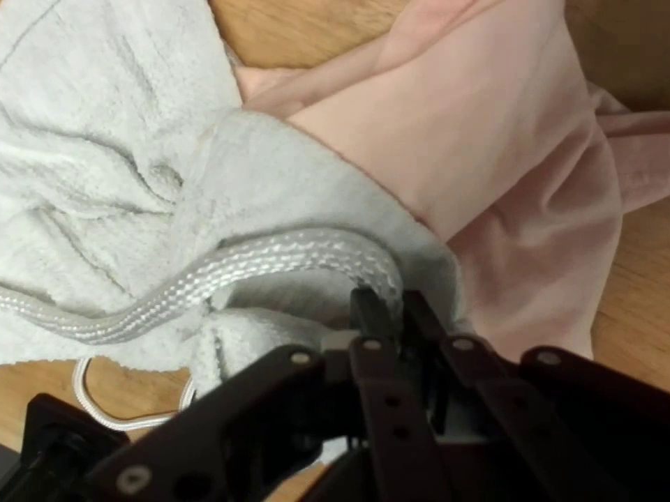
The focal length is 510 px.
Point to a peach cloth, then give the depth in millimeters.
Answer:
(447,125), 163 millimeters

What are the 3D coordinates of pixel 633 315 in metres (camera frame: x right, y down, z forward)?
(0.134, 0.029, 0.242)

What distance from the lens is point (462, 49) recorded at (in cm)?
16.0

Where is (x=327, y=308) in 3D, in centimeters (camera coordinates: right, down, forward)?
(-0.3, 1.9, 17.1)

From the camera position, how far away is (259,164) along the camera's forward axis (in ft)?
0.546

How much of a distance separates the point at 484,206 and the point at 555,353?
0.063m

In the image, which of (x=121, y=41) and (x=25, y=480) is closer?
(x=121, y=41)

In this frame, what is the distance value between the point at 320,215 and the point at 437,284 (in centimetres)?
4.3

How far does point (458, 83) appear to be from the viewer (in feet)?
0.528

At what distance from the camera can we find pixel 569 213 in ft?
0.639

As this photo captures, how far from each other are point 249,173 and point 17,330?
0.208 metres

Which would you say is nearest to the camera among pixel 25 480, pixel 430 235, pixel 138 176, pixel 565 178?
pixel 430 235

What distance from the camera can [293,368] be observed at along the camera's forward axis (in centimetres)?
11.5

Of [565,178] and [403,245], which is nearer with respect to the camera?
[403,245]

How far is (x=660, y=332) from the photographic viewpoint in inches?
9.58

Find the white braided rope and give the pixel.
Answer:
(294,252)

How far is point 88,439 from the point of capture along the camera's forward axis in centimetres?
34.1

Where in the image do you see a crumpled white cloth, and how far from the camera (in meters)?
[84, 166], 0.252 meters

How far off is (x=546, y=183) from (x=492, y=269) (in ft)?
0.123

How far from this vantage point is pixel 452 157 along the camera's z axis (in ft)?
0.541
